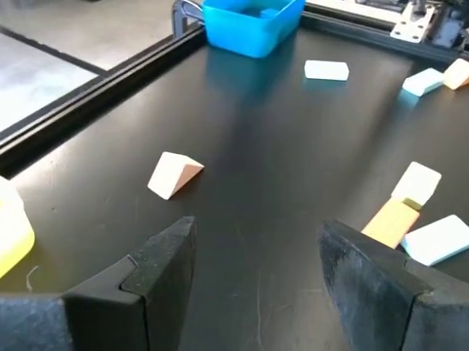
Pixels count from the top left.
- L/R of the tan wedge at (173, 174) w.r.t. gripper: left
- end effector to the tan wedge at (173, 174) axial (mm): 203
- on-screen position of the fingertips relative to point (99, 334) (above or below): above
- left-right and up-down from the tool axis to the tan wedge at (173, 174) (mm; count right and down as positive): [-69, 49]
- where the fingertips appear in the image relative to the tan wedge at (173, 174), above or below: below
